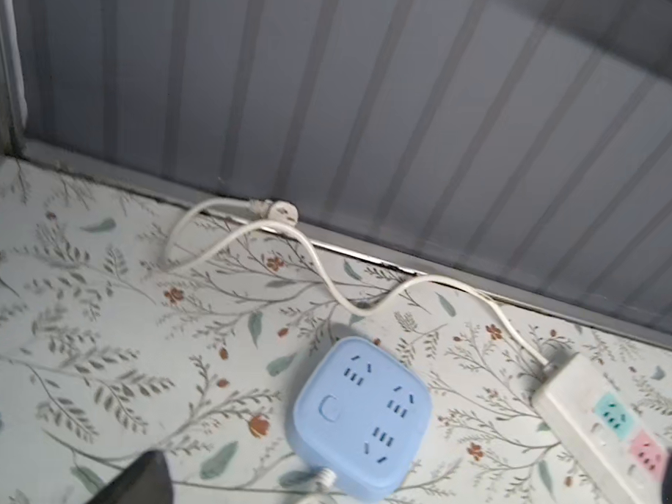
The scene depth at the light-blue square socket block @ (364, 419) is 16 inches.
For point (463, 323) versus point (603, 430), closer to the camera is point (603, 430).
Between point (219, 331) and point (521, 347), the one lying at greater depth is point (521, 347).
The direct distance between the light-blue square socket block @ (364, 419) and point (463, 323) works out to 7 inches.
Looking through the camera, point (622, 166) is about 18 inches away.
Point (17, 196) sits 19 inches from the camera.
Seen from the camera, point (185, 121) lies at a depth of 20 inches.
